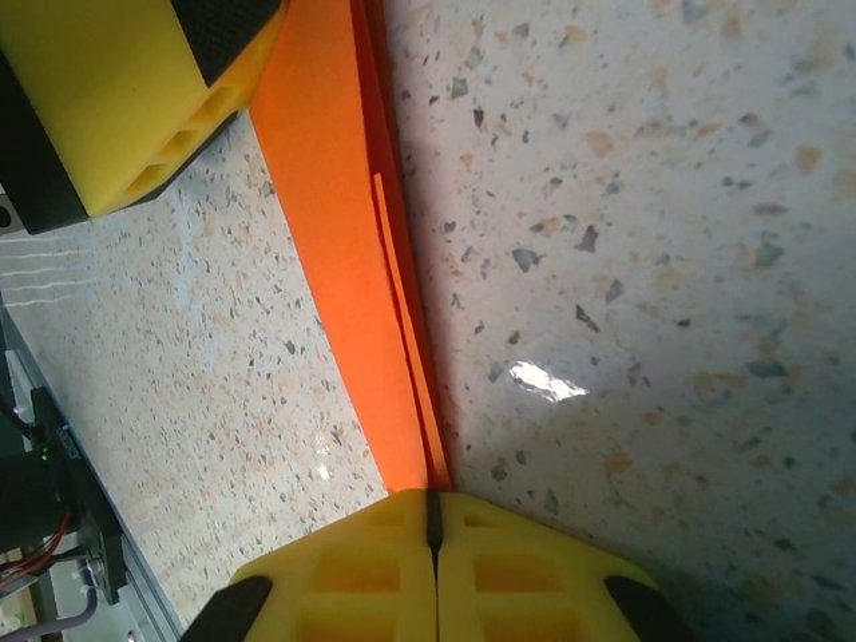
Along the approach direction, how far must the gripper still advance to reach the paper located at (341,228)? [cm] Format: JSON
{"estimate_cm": 2.7}
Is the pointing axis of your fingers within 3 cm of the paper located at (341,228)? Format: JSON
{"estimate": false}
